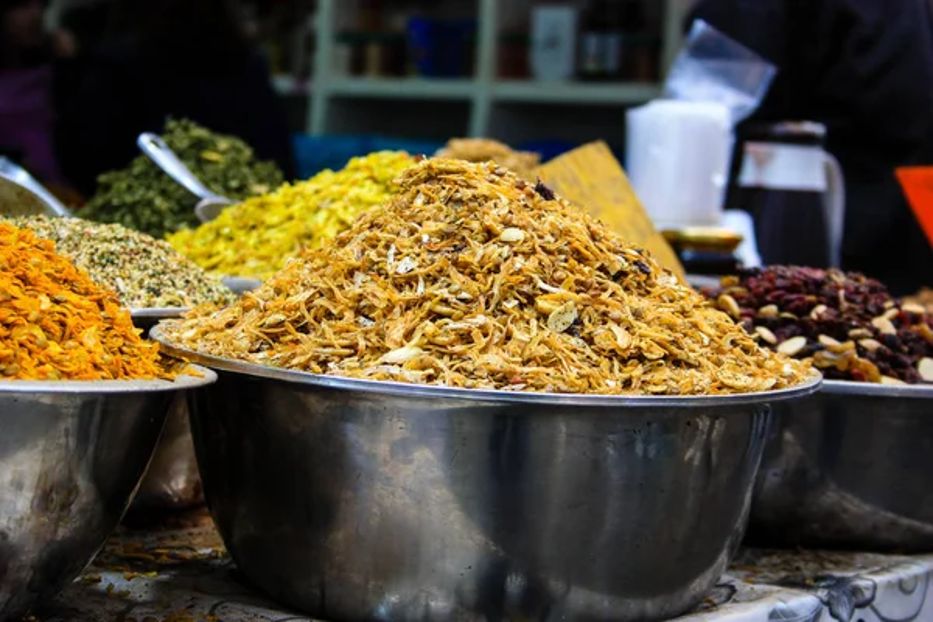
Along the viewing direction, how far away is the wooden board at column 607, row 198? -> 1.67 m
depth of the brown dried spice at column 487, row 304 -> 1.20 m
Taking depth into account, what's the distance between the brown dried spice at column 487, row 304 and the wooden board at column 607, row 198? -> 0.49 m
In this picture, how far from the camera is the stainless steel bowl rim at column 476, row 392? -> 1.12 m
